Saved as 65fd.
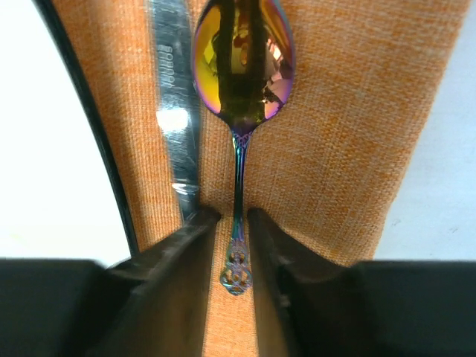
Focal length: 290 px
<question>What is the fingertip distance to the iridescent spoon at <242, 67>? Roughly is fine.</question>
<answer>The distance from the fingertips to the iridescent spoon at <242, 67> is 8 cm.</answer>
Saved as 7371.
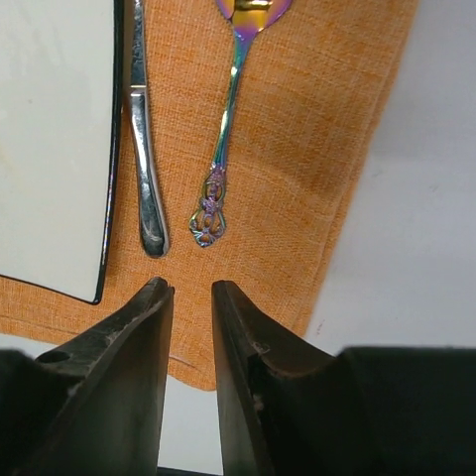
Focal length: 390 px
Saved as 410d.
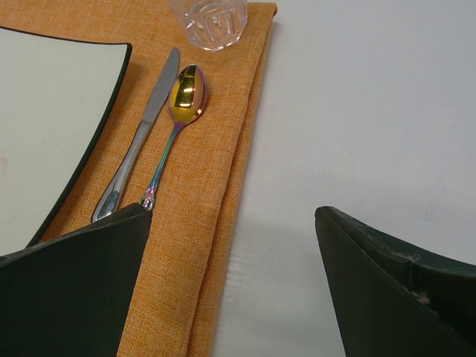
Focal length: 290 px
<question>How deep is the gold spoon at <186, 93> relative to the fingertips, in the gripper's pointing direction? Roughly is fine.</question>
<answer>The remaining forward travel before the fingers are even with the gold spoon at <186, 93> is 13 cm.</answer>
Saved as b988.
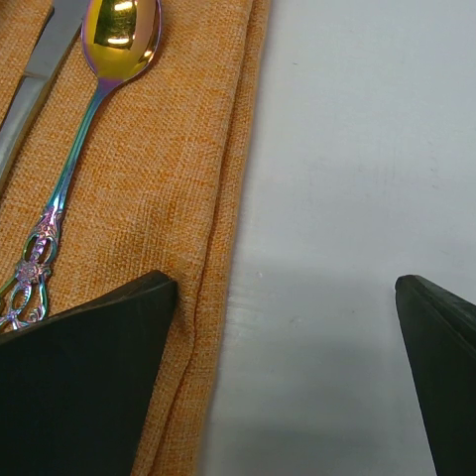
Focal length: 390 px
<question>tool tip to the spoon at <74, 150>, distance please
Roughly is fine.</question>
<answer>The distance separating the spoon at <74, 150> from the fingertips is 10 cm.</answer>
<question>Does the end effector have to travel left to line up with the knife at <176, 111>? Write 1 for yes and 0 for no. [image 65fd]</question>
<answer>1</answer>
